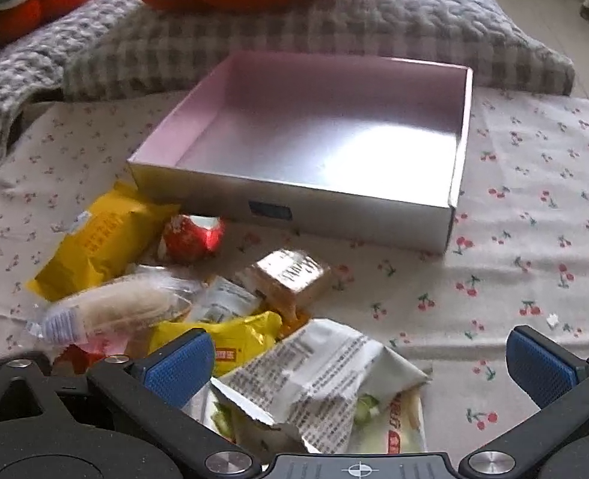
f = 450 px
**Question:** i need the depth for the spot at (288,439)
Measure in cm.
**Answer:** 19.1 cm.

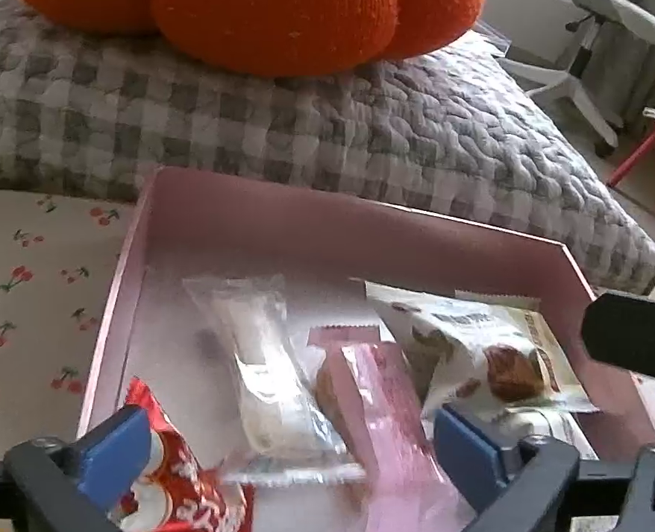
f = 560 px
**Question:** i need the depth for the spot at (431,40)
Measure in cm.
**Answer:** 34.5 cm.

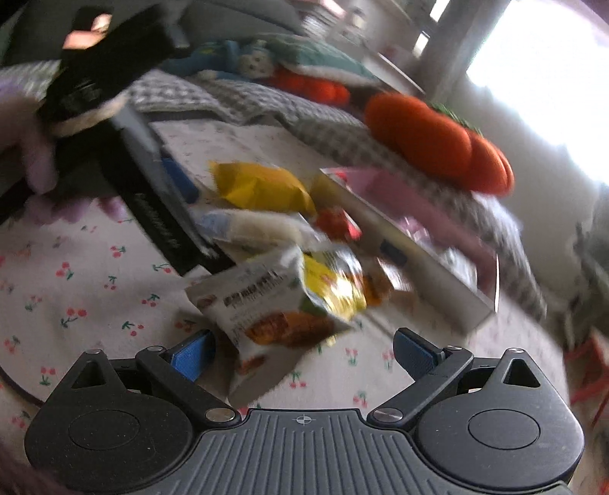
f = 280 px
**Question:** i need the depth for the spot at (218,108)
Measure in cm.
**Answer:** 47.0 cm.

